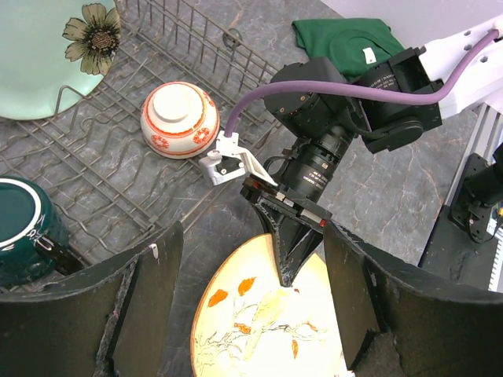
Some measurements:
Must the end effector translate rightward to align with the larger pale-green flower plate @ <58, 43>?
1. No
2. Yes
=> 1. No
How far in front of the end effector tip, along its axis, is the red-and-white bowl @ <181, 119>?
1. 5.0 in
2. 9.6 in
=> 2. 9.6 in
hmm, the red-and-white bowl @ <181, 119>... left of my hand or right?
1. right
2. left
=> 2. left
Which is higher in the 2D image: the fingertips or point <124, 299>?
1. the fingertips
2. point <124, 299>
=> 1. the fingertips
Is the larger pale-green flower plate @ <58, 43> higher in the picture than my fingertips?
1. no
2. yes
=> 2. yes
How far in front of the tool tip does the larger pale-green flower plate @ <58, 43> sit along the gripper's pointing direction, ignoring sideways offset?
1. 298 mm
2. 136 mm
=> 1. 298 mm
